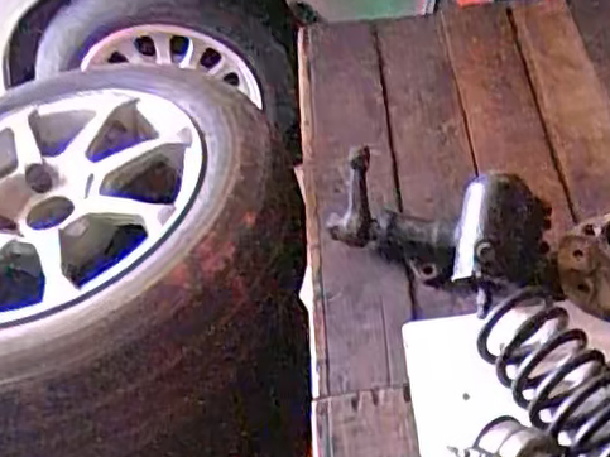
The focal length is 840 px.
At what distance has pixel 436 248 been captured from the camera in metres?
0.879

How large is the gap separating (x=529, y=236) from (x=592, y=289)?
8.6 centimetres

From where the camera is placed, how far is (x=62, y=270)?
1003 mm

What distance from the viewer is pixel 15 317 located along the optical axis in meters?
0.964

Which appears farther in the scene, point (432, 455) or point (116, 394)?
point (116, 394)

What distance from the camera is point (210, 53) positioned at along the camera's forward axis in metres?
2.030

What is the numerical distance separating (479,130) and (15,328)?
586 millimetres

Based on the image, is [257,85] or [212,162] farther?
[257,85]

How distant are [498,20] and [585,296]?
471 millimetres

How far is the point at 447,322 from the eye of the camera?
0.840 meters

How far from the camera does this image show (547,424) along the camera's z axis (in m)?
0.725

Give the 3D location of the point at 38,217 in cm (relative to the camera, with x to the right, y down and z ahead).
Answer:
(-33.0, -1.0, 112.4)

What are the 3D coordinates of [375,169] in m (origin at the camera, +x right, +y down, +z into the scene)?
(0.085, -0.069, 1.013)

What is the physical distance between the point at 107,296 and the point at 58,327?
0.060 metres

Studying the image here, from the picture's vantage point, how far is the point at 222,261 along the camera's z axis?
37.83 inches

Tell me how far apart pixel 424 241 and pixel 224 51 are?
1157mm

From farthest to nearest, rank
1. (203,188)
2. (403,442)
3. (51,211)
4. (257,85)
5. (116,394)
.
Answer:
(257,85) → (51,211) → (203,188) → (116,394) → (403,442)

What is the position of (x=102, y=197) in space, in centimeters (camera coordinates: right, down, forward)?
(-23.6, -3.4, 105.4)

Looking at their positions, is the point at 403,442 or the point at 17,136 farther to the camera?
the point at 17,136

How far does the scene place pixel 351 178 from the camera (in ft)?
3.167

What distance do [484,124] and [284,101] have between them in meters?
0.912

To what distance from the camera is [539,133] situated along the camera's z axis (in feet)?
3.421

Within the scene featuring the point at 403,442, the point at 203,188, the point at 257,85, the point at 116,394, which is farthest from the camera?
the point at 257,85
